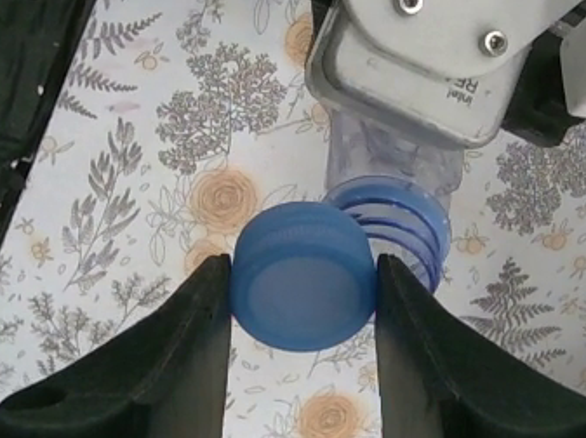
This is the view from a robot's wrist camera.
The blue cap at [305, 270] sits 13.4 cm from the camera.
